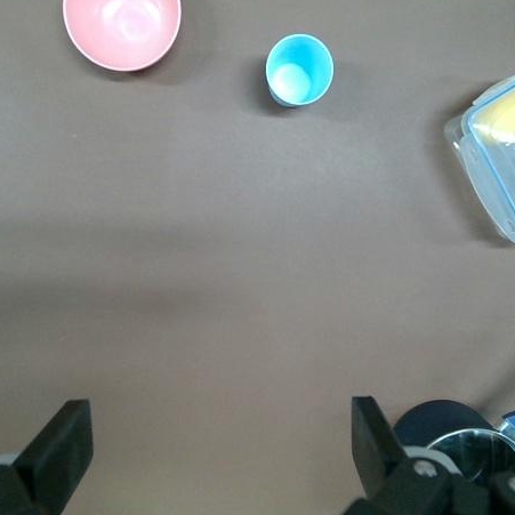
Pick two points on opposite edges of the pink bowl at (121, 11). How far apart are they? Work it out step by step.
True size ≈ 13.2 cm
Opposite edges: (64, 18), (179, 18)
Apparent size = 179 - 64 = 115 px
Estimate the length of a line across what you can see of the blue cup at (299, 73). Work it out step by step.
True size ≈ 8.5 cm
Opposite edges: (299, 34), (299, 105)
Apparent size = 105 - 34 = 71 px
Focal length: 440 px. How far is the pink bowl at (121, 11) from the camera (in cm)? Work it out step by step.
Distance = focal length × true size / apparent size = 440 × 13.2 / 115 = 50.5 cm
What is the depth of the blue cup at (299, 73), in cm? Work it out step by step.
Distance = focal length × true size / apparent size = 440 × 8.5 / 71 = 52.7 cm
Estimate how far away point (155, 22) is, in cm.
54.1
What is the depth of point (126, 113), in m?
0.567
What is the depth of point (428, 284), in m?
0.613
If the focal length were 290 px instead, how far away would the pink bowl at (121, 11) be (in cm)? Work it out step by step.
Distance = focal length × true size / apparent size = 290 × 13.2 / 115 = 33.3 cm
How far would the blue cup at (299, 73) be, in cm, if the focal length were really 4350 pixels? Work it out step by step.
Distance = focal length × true size / apparent size = 4350 × 8.5 / 71 = 520.8 cm
